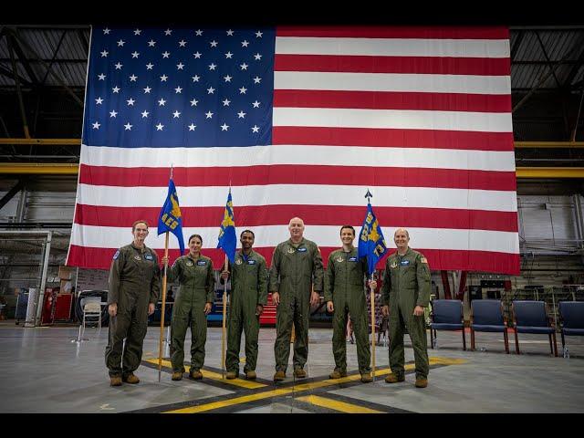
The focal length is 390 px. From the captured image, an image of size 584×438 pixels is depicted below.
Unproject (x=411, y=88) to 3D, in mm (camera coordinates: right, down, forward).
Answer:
(2126, -2322, 6883)

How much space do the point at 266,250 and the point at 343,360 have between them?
9.47 ft

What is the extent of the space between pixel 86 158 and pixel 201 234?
2.50 meters

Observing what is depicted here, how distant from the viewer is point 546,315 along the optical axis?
18.8ft

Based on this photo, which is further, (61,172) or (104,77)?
(61,172)

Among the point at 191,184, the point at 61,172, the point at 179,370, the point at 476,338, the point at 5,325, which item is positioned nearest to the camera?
the point at 179,370

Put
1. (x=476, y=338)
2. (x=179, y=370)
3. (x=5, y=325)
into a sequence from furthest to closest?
(x=5, y=325) → (x=476, y=338) → (x=179, y=370)

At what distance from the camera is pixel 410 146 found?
6695mm

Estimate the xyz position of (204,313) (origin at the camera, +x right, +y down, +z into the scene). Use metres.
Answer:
(-0.87, 0.94, 3.85)

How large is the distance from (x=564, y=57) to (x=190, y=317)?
1326 cm

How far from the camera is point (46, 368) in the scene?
412 cm

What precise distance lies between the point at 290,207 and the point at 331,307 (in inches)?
114

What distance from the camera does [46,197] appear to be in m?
14.4

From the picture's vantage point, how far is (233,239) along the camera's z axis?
4.14 m

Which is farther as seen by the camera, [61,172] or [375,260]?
[61,172]

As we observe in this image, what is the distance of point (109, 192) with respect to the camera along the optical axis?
6660mm

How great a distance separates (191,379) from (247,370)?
53cm

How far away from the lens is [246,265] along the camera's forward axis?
3.95m

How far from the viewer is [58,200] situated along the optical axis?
1434cm

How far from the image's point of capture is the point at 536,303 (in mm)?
5793

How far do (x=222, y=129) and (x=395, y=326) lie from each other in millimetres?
4701

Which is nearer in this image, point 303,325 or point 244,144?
point 303,325

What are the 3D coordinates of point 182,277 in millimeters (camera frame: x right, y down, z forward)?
(-1119, 599, 3924)
